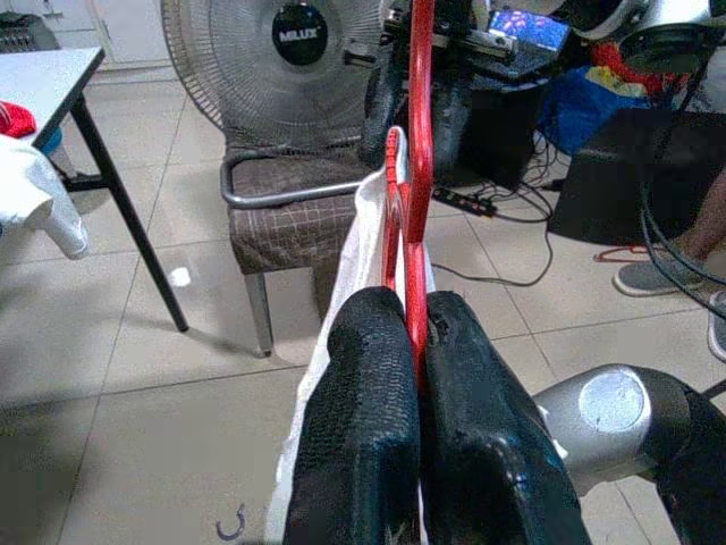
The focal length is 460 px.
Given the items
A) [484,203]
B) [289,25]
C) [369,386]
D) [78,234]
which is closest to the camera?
[369,386]

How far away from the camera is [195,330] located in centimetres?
123.9

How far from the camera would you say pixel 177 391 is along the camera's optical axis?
1102 mm

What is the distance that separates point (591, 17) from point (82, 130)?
0.89 metres

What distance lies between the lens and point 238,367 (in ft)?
3.80

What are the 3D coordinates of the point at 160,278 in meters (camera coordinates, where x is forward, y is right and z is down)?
(1.108, -0.503, 0.014)

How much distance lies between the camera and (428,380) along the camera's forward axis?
0.07 meters

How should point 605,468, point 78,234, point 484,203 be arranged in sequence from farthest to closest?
point 484,203 > point 78,234 > point 605,468

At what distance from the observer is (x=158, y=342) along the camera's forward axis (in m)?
1.21

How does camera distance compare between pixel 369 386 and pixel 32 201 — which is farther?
pixel 32 201

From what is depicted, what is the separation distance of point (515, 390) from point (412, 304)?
22 mm

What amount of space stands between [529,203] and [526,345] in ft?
2.08

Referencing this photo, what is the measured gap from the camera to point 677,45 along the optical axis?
0.29 m

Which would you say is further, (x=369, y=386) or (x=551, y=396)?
(x=551, y=396)

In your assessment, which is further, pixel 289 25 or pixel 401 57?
pixel 289 25

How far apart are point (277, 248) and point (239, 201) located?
0.409 feet

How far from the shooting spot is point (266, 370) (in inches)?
45.31

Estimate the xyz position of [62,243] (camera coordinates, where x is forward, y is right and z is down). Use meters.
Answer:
(0.559, -0.375, -0.036)

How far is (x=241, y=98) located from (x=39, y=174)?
413mm

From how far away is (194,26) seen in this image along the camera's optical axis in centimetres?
79.5

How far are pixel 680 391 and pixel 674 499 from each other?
0.08 m

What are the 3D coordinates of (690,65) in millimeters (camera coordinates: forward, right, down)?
(301, 213, -137)

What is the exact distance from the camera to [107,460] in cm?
98.0
